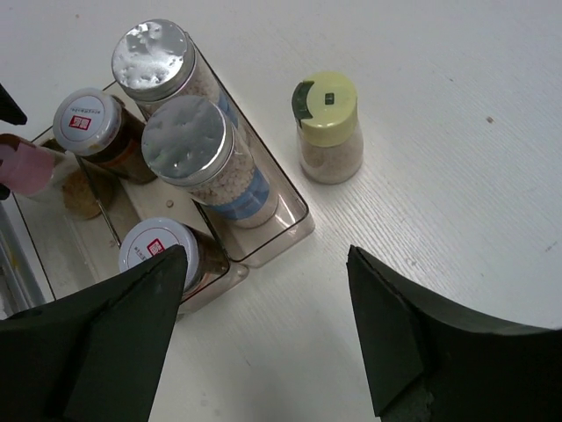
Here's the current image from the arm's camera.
From the look of it, the silver-lidded bottle seen at (194, 149) is 20.5 centimetres from the camera.
The estimated width of the yellow-green cap seen at (325, 98) is 4.6 centimetres.
